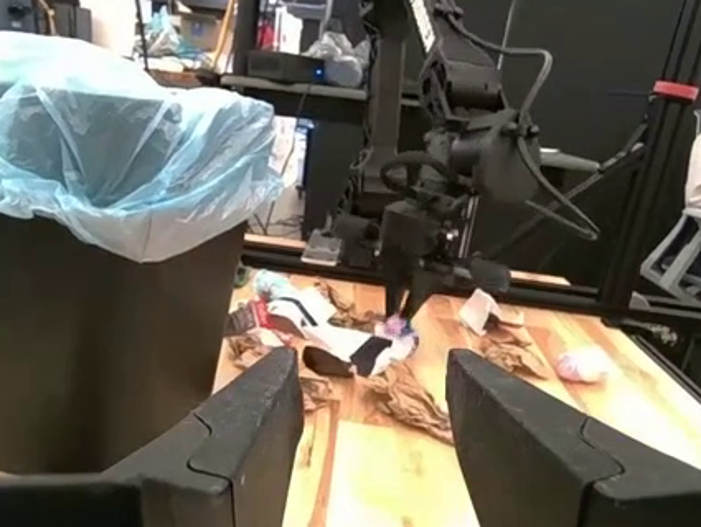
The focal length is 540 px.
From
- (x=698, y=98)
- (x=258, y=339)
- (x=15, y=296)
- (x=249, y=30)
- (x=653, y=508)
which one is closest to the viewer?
(x=653, y=508)

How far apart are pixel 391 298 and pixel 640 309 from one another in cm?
43.5

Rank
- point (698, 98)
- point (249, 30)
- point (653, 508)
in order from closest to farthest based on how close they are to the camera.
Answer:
point (653, 508) → point (698, 98) → point (249, 30)

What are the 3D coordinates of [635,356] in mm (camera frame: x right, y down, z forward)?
(340, 111, 643)

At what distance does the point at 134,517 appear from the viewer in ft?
0.111

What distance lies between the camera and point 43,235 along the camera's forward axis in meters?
0.244

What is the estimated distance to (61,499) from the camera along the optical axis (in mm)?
33

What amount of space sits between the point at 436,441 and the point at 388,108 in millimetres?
448

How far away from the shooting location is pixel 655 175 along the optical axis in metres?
0.731

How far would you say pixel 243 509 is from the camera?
2.42 inches

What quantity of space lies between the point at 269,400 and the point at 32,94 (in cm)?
20.9

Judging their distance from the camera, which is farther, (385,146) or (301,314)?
(385,146)

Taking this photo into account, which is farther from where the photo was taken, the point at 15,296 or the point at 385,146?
the point at 385,146

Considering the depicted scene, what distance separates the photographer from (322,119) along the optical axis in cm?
112.7

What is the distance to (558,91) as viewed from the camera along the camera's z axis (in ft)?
5.298

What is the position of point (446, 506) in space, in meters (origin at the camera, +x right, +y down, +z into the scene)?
(0.064, 0.161, 0.351)

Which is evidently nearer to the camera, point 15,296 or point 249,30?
point 15,296

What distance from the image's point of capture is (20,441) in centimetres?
31.0

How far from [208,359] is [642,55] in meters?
1.620

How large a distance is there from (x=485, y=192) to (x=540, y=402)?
402mm

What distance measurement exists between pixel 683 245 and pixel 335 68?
5.463 feet

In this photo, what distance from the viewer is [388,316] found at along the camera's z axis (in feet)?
1.862

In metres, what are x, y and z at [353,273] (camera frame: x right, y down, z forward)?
(0.004, 0.014, 0.749)
